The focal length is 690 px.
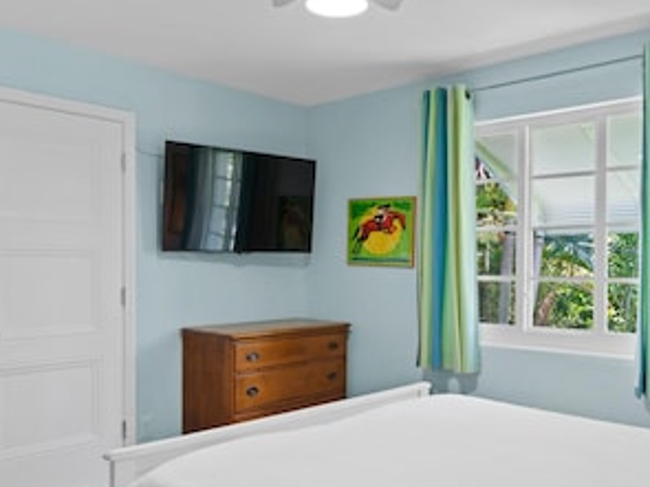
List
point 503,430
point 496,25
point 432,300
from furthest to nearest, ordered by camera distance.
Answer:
point 432,300
point 496,25
point 503,430

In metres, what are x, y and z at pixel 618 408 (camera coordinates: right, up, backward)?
(1.45, -0.82, -3.41)

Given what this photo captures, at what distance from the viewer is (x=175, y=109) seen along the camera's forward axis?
4.20 m

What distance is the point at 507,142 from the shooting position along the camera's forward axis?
4000 millimetres

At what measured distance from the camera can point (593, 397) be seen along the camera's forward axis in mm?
3499

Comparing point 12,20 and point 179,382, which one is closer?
point 12,20

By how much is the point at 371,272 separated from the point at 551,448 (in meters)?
2.31

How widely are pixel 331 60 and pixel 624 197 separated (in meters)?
1.75

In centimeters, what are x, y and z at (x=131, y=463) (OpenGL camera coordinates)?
(-62, -71, -222)

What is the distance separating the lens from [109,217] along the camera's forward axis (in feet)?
12.7

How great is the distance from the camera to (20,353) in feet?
11.5

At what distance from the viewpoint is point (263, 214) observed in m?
4.52

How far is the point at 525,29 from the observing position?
3396 millimetres

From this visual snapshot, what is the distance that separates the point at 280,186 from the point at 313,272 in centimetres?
72

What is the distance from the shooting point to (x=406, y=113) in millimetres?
4374

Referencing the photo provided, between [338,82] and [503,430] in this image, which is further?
[338,82]

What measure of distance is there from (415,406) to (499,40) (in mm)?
1936

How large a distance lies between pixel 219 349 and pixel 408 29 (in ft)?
6.72

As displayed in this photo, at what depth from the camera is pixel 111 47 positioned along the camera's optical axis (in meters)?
3.74

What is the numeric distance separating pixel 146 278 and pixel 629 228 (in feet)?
8.77

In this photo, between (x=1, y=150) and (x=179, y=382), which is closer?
(x=1, y=150)

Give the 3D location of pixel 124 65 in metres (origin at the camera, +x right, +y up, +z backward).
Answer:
(-1.14, 1.02, -3.95)

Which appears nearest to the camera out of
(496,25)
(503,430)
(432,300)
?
(503,430)
